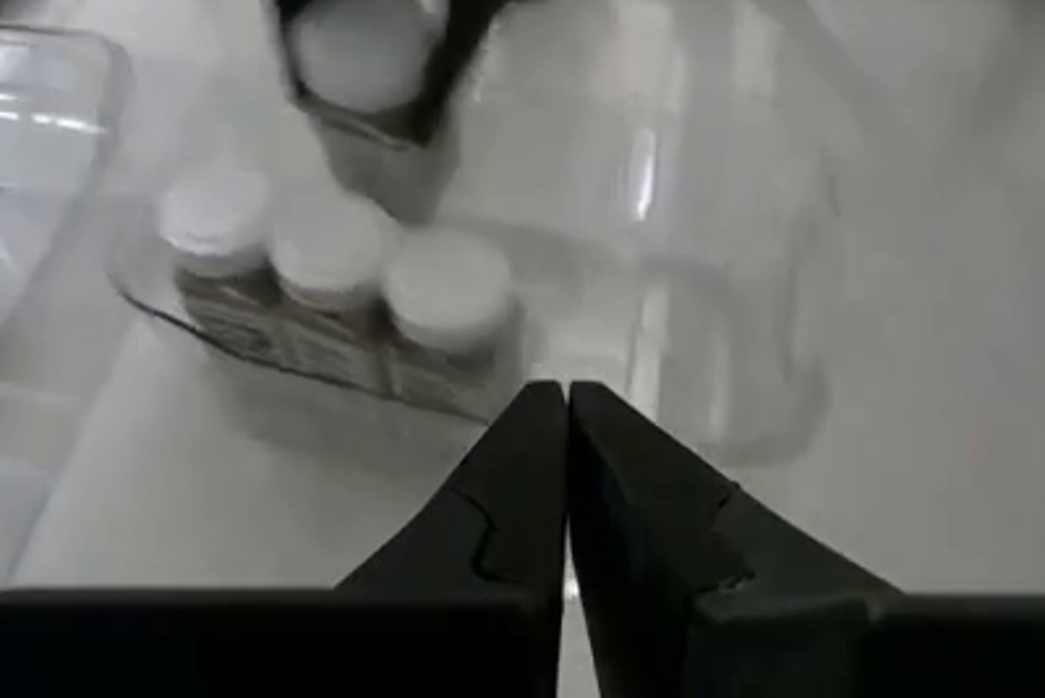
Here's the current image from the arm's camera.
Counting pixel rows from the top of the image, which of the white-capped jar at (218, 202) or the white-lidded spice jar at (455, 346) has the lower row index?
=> The white-capped jar
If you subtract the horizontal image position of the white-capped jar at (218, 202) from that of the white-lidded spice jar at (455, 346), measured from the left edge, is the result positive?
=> Yes
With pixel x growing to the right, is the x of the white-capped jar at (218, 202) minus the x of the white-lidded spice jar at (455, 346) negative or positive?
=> Negative
